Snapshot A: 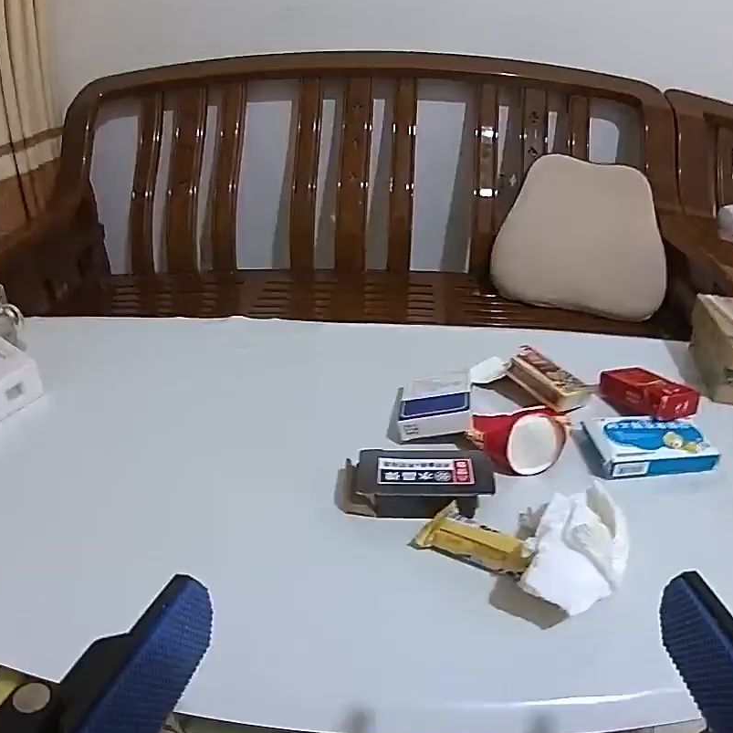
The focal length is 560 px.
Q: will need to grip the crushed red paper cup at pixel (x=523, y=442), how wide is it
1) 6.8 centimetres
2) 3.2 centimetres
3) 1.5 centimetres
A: 1
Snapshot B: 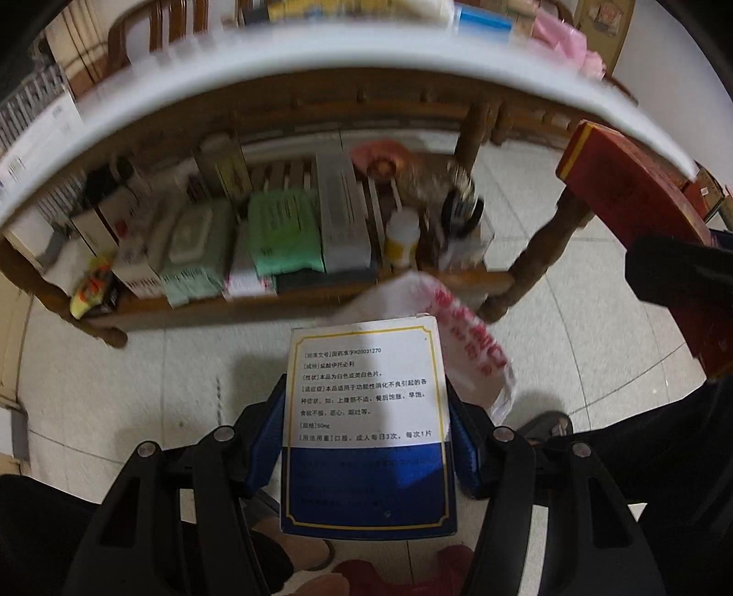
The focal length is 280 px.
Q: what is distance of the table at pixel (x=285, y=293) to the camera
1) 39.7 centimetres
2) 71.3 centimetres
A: 1
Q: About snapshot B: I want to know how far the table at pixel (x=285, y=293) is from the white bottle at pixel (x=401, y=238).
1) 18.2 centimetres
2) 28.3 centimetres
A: 1
